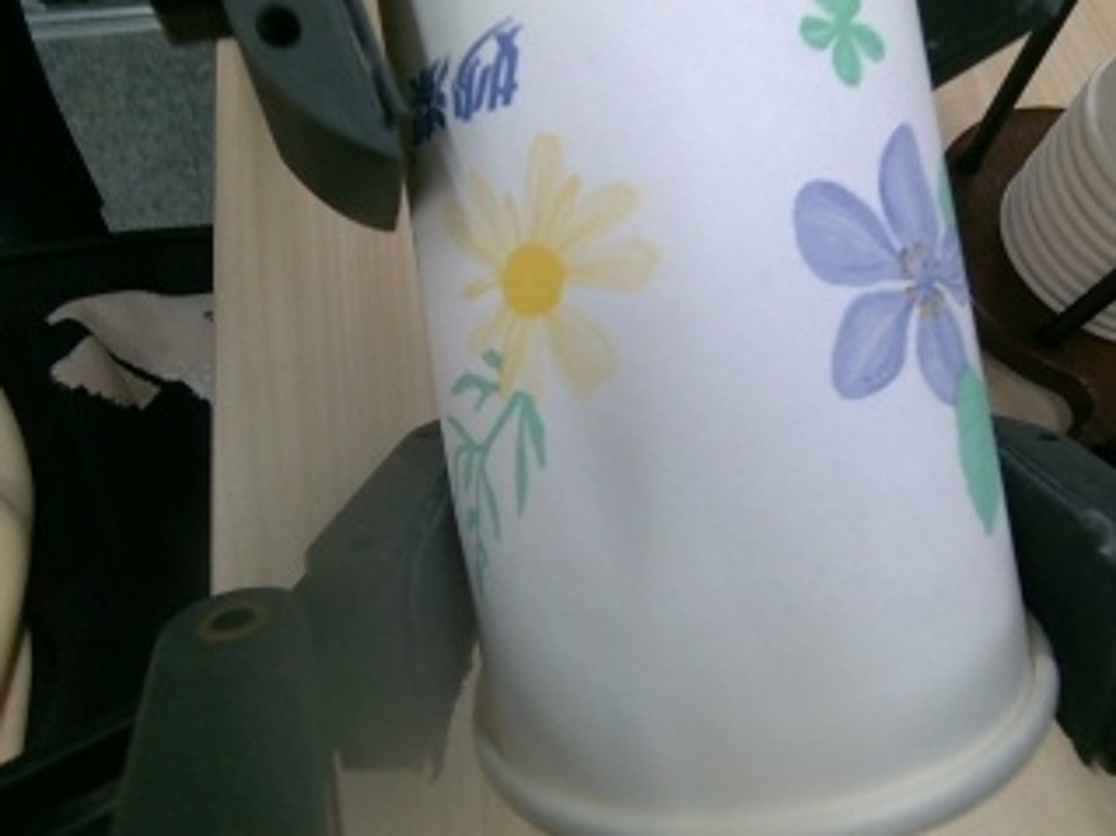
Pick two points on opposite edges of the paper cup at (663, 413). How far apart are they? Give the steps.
Physical span: about 5.0 cm
Edges: (448, 441), (978, 373)
Span in the image = sqrt((978 - 448)^2 + (441 - 373)^2) = 534 px
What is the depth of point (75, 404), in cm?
25.9
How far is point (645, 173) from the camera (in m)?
0.062
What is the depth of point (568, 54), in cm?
6.3
